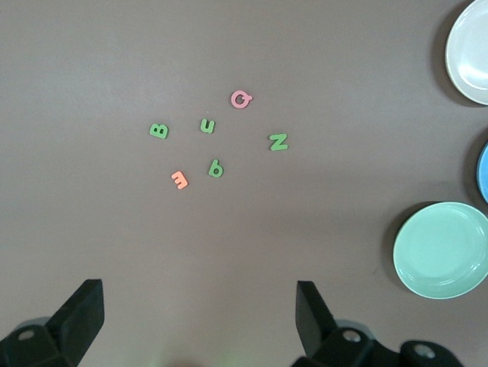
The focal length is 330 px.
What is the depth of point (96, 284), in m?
0.143
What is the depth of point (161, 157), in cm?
63.9
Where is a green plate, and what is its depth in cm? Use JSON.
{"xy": [441, 243], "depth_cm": 65.1}
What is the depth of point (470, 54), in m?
0.593
